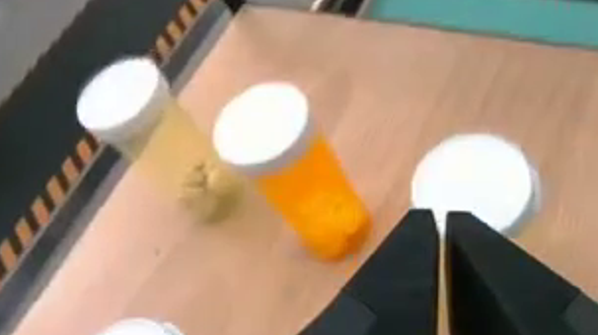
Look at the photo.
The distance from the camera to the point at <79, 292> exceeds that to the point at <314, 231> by 0.05m.
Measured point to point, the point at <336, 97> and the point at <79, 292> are 0.12m apart.
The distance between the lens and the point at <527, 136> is 0.21m.
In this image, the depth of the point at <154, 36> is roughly 2.02m.
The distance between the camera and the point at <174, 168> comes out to 0.22m.
